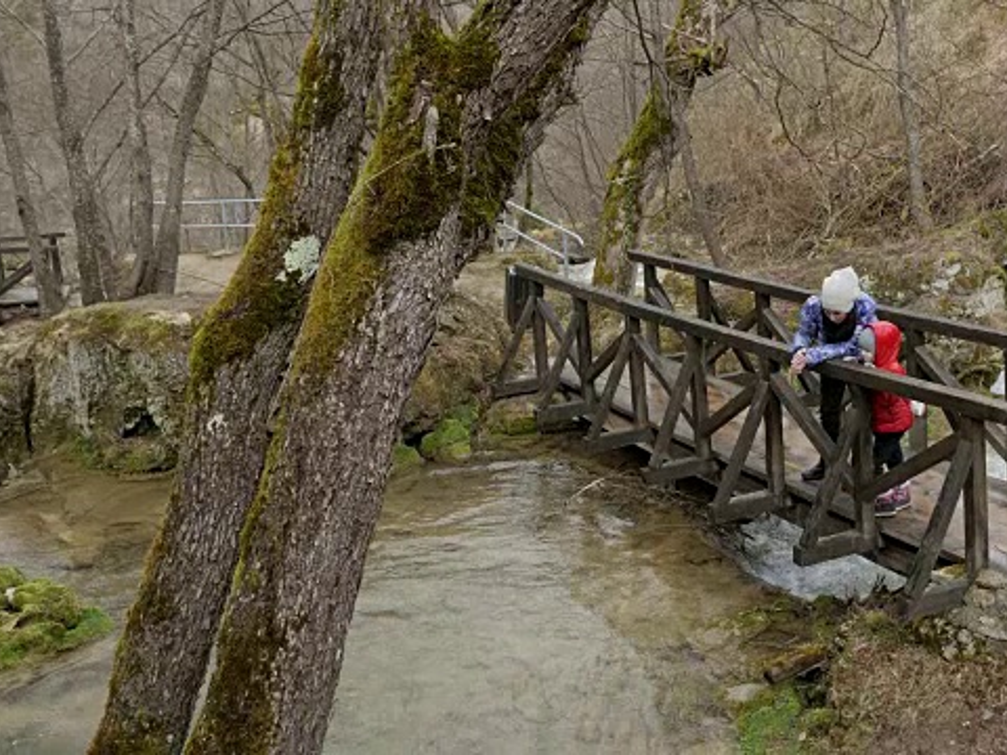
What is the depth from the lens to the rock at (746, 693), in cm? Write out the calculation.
Opposite edges: (725, 694), (767, 689)
True size across the view ~ 22.9 cm
Size in the image = sqrt((767 - 725)**2 + (694 - 689)**2) = 42 px
Focal length ~ 1060 px
Depth = focal length * true size / size in the image = 1060 * 22.9 / 42 = 578.0 cm
